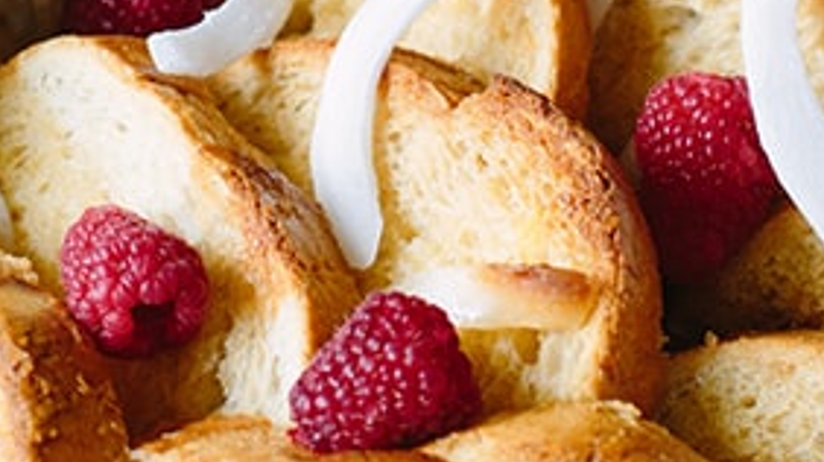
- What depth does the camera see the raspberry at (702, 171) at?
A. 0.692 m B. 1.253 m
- A. 0.692 m
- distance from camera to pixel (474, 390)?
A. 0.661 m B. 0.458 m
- A. 0.661 m
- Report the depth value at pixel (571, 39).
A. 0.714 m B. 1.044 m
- A. 0.714 m
